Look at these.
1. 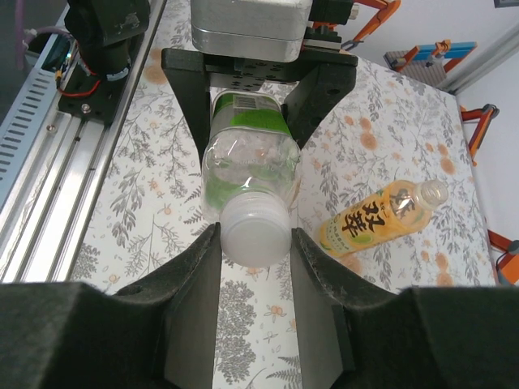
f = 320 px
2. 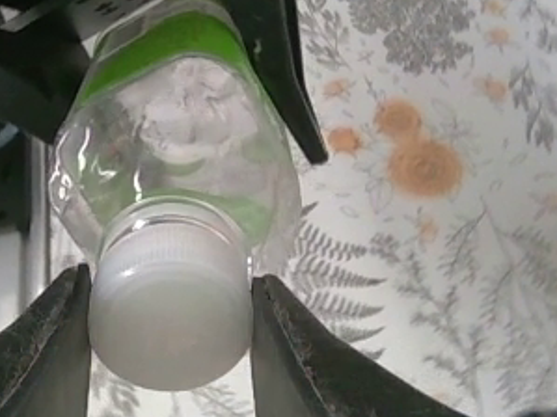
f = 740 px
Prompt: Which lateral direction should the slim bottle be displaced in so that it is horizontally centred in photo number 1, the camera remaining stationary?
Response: Left.

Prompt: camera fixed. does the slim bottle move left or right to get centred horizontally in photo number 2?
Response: Right.

